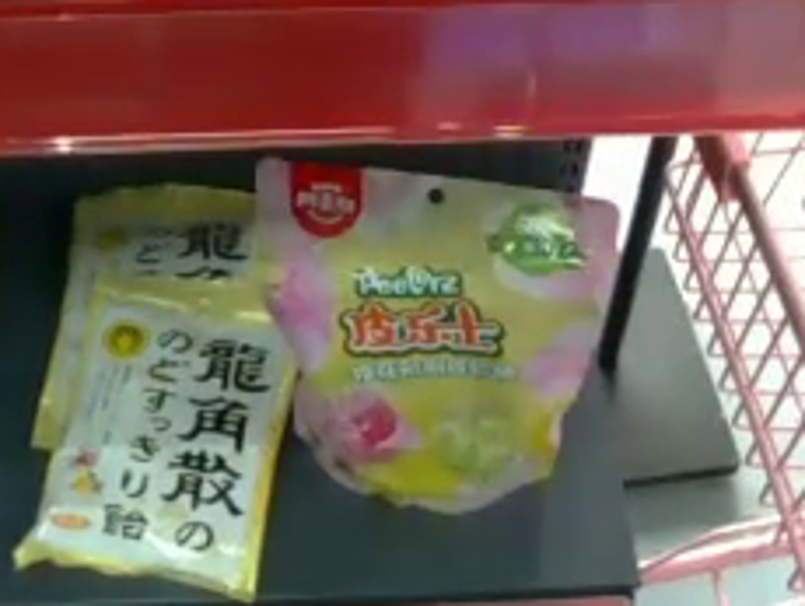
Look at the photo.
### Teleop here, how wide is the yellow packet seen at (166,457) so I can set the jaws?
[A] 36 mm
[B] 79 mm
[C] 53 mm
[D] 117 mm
D

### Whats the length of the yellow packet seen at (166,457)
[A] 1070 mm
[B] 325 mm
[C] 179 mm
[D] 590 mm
C

